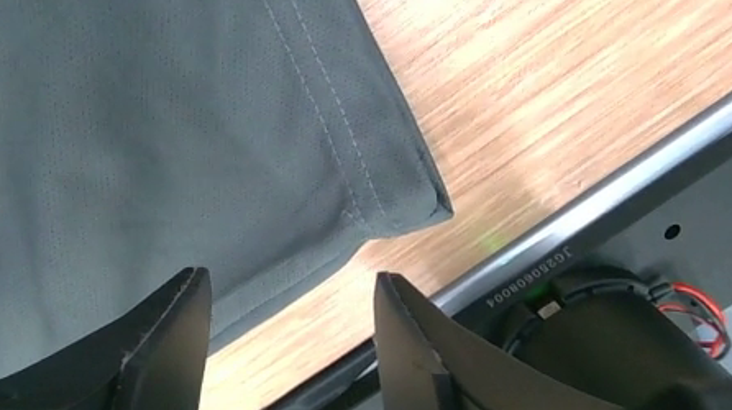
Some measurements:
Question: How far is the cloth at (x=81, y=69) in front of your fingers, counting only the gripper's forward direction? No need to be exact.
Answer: 5 cm

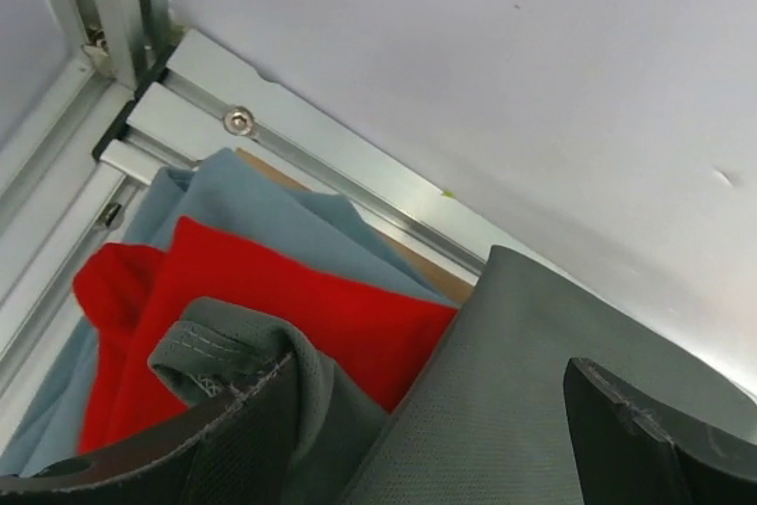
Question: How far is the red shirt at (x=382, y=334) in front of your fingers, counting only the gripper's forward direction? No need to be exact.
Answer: 2 cm

